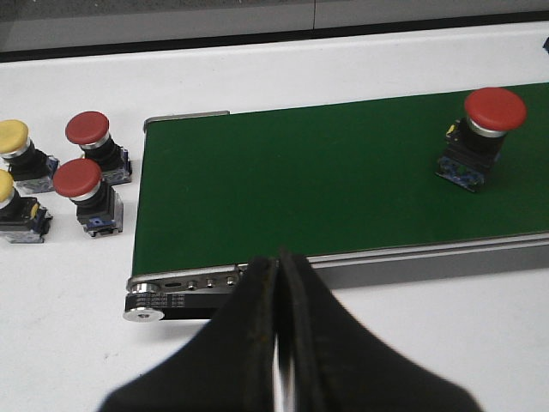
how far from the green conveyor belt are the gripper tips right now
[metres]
0.238 m
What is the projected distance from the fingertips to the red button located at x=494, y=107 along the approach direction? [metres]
0.196 m
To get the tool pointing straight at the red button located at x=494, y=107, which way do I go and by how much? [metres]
0.155 m right / 0.021 m up
